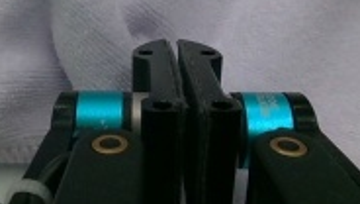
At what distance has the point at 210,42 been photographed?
129 millimetres

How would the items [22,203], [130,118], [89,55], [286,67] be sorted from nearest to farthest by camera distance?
[22,203] < [130,118] < [89,55] < [286,67]

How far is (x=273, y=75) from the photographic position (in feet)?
0.401

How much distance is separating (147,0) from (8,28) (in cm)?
4.0

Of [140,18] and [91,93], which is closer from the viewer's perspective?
[91,93]

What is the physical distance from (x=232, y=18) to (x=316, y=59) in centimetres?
2.8

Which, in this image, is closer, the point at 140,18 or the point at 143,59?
the point at 143,59

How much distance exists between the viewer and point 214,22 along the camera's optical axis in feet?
0.438

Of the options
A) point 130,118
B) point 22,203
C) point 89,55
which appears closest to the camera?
point 22,203

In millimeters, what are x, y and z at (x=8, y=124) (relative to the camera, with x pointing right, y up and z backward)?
(-40, -5, -95)

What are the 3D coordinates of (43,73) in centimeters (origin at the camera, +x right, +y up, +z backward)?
(-3.4, 0.7, -10.3)

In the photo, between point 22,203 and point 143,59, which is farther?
point 143,59

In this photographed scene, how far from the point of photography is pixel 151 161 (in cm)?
8.2

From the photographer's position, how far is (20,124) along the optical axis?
97mm

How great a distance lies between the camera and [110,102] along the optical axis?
0.085m

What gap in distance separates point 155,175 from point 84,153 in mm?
19

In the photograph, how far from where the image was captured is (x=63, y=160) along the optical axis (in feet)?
0.243

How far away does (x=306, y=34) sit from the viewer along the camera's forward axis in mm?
136

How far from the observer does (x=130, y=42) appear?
113 mm

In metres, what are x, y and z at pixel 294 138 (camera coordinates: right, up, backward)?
(0.019, -0.006, -0.077)

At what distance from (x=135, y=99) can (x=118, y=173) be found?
24mm
